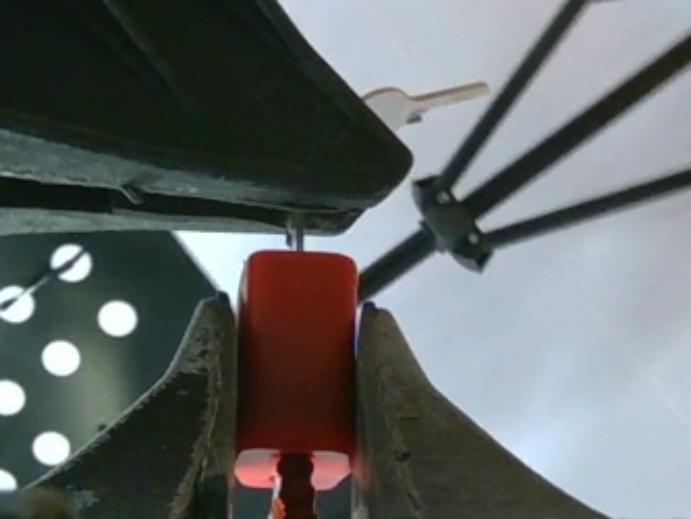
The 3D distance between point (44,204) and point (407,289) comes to 63 centimeters.
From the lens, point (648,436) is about 73 centimeters away.
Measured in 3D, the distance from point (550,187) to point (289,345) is 66 centimeters.
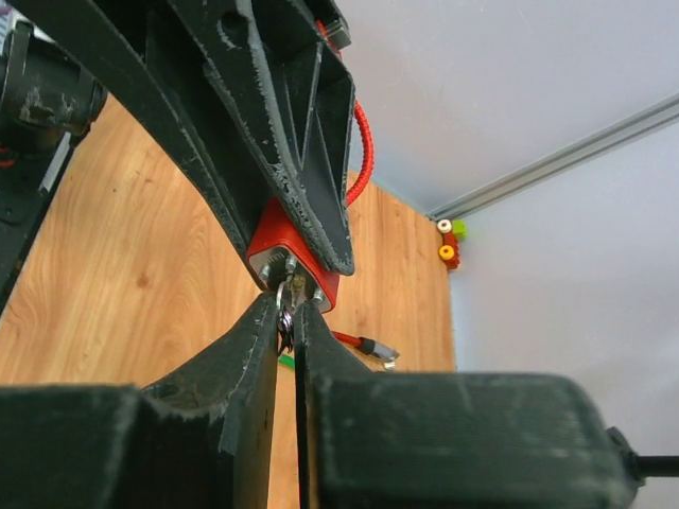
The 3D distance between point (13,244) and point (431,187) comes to 76 centimeters.
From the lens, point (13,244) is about 41 centimeters away.
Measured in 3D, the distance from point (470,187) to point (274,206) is 87 centimeters.
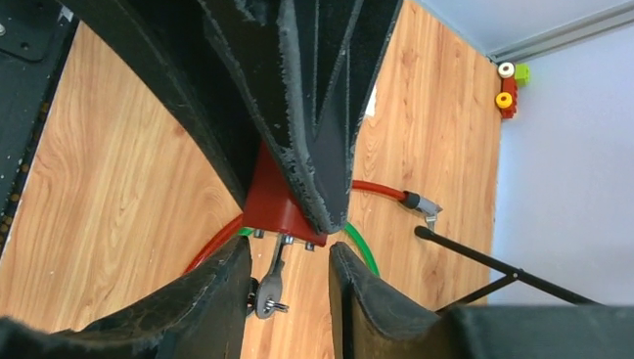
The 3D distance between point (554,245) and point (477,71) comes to 34 centimeters.
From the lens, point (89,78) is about 38 centimeters away.
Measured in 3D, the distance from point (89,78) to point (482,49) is 75 centimeters.
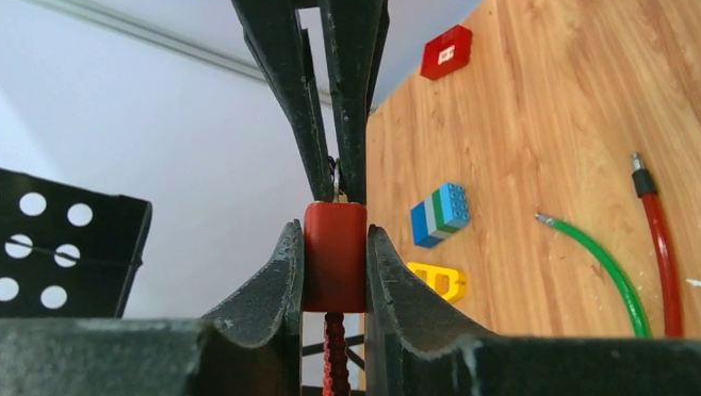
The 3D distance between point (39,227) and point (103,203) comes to 6 centimeters.
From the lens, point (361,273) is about 13 centimeters away.
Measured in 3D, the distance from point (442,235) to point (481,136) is 16 centimeters.
